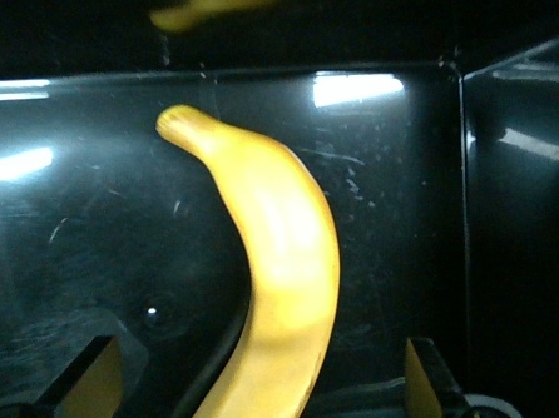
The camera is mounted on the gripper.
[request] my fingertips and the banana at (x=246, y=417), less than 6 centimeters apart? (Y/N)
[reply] Y.
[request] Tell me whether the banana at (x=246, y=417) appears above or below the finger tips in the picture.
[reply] Below.
